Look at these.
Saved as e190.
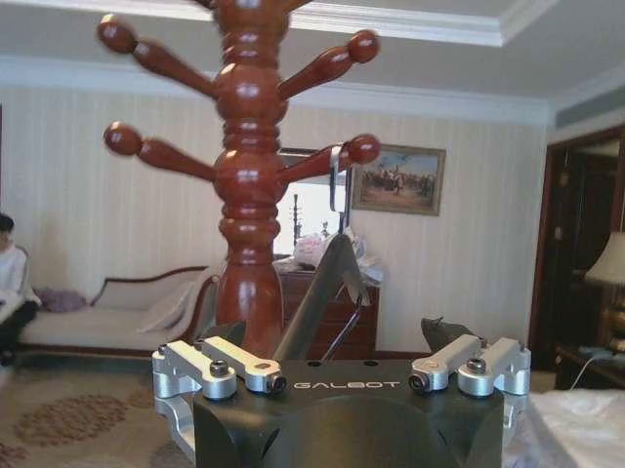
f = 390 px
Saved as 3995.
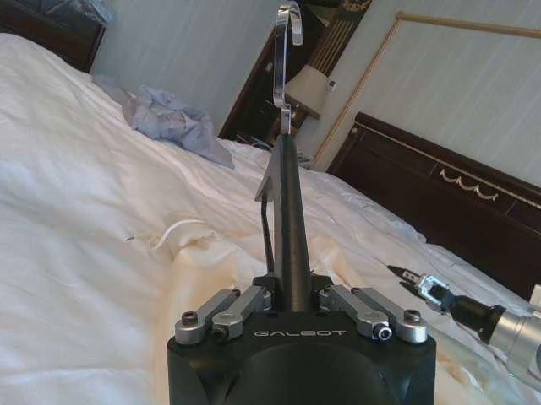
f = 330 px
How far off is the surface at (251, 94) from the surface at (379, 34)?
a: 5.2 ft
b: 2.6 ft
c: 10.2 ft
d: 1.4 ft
a
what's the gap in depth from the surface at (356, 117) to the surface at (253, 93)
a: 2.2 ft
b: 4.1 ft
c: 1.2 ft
b
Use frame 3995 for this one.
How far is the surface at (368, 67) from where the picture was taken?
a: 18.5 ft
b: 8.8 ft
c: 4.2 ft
b
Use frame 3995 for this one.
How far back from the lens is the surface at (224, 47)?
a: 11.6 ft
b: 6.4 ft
a
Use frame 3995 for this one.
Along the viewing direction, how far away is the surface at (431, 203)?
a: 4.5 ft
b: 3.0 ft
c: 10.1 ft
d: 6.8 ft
d
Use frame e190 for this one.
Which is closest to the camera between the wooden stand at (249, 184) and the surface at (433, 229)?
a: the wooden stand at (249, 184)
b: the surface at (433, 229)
a
